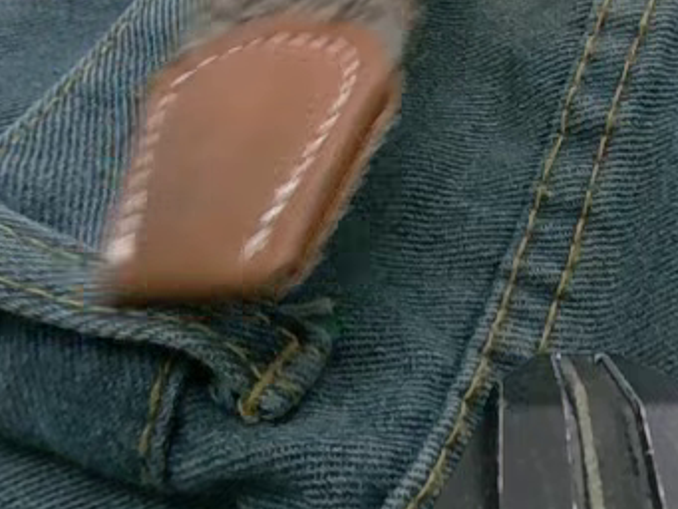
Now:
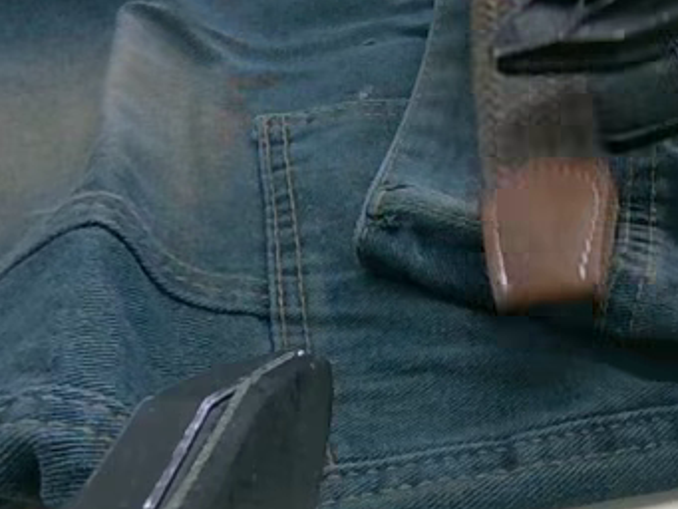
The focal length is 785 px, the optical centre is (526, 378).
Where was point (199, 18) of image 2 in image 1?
out of view
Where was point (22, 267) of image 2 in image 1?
out of view
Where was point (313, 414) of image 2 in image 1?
on the gripper
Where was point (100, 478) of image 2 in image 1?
on the gripper
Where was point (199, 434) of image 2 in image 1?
on the gripper
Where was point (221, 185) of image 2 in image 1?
out of view
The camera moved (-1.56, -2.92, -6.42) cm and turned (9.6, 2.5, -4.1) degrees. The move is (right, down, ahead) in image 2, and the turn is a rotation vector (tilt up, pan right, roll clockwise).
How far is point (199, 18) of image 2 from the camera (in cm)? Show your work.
Same point in image 1: out of view, so can't triangulate
Depth ≈ 29.4 cm
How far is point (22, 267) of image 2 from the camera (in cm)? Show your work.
Same point in image 1: out of view, so can't triangulate
Depth ≈ 19.4 cm
